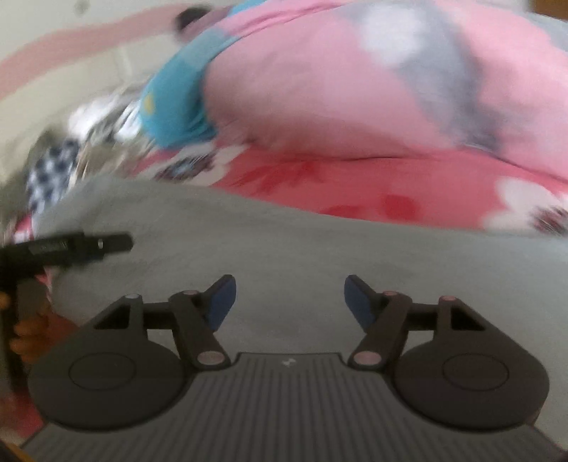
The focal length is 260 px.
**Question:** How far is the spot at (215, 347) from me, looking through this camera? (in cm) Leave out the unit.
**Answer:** 6.2

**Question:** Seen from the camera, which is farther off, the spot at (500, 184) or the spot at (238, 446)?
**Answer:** spot at (500, 184)

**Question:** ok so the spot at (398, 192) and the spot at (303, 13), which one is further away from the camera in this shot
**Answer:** spot at (303, 13)

